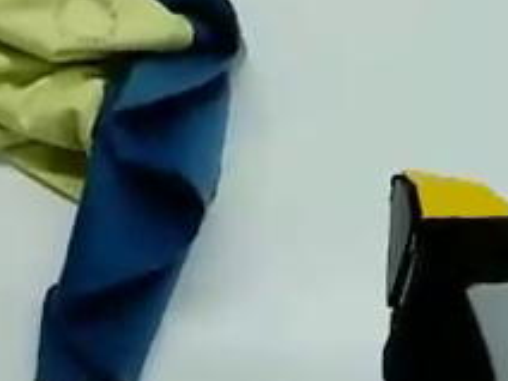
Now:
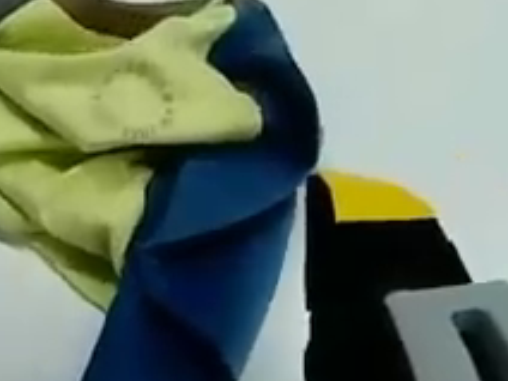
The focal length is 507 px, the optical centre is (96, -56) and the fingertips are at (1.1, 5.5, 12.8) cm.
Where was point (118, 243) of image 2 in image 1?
[85, 125]
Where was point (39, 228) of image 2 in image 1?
[14, 138]
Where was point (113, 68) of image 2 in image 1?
out of view
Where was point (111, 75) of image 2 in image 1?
out of view
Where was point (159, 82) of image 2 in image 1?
[105, 3]
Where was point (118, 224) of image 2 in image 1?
[84, 109]
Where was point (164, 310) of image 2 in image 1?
[134, 165]
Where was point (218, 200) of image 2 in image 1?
[163, 84]
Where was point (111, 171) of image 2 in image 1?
[71, 78]
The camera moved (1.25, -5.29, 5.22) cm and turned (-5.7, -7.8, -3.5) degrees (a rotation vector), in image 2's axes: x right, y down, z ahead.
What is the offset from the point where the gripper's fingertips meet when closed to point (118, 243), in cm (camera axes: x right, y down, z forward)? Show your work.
Same point in image 1: (85, 125)
Lens distortion: too large to triangulate
Estimated depth ≈ 16.4 cm
Right of the camera ≈ 0.8 cm
Down from the camera ≈ 11.0 cm
Offset = (right, down, depth) - fingertips = (0.8, 11.0, 16.4) - (1.1, 5.5, 12.8) = (-0.3, 5.5, 3.6) cm
Is that point where the fingertips would close? no
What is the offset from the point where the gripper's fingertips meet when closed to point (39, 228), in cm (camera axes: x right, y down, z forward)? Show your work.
Same point in image 1: (14, 138)
Lens distortion: too large to triangulate
Estimated depth ≈ 19.8 cm
Right of the camera ≈ -2.5 cm
Down from the camera ≈ 12.6 cm
Offset = (right, down, depth) - fingertips = (-2.5, 12.6, 19.8) - (1.1, 5.5, 12.8) = (-3.6, 7.1, 7.0) cm
Is that point where the fingertips would close? no
